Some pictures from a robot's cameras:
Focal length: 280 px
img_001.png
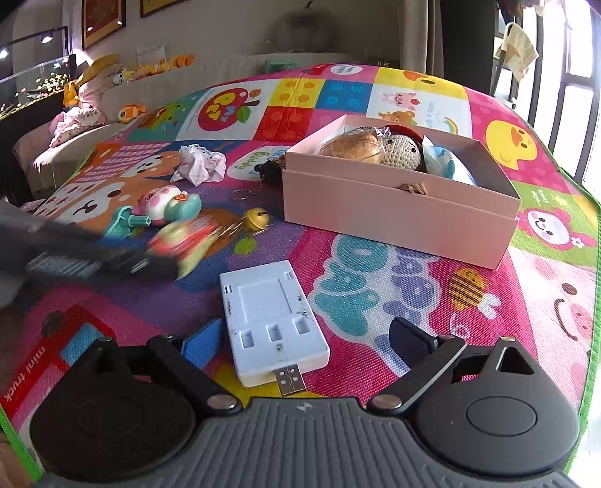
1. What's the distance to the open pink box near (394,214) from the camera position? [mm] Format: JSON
{"estimate_mm": 212}
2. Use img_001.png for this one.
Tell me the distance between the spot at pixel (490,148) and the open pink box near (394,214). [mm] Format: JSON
{"estimate_mm": 354}
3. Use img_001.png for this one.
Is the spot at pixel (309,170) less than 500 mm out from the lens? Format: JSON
{"estimate": true}
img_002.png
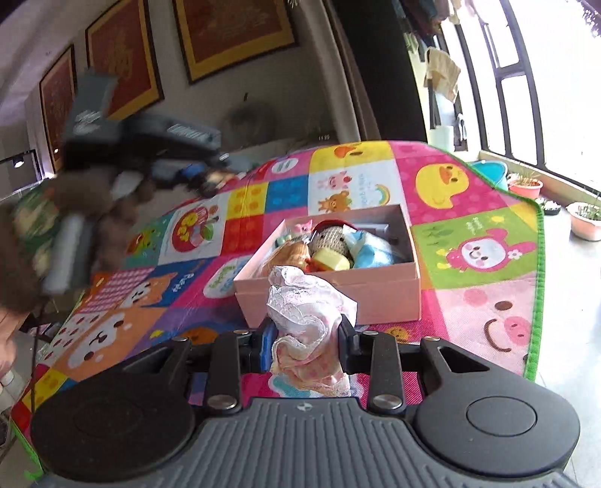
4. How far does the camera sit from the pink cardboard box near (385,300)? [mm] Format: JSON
{"estimate_mm": 267}
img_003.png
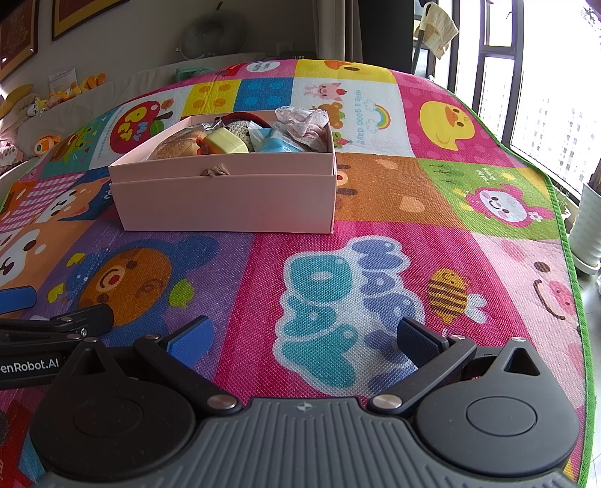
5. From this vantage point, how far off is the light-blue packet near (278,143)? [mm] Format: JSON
{"estimate_mm": 232}
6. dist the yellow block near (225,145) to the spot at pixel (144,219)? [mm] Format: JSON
{"estimate_mm": 105}
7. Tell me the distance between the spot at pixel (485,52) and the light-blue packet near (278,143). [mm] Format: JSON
{"estimate_mm": 3220}
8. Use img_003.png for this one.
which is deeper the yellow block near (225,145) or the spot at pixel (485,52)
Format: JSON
{"estimate": "spot at pixel (485,52)"}
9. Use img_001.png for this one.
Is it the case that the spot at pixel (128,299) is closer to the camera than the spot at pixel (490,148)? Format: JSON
{"estimate": true}
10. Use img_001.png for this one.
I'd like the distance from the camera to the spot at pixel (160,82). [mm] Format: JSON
{"estimate_mm": 1278}
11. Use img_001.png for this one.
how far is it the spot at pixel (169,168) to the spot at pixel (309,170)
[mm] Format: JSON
{"estimate_mm": 284}
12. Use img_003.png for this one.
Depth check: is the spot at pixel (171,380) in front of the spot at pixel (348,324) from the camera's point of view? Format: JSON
{"estimate": true}
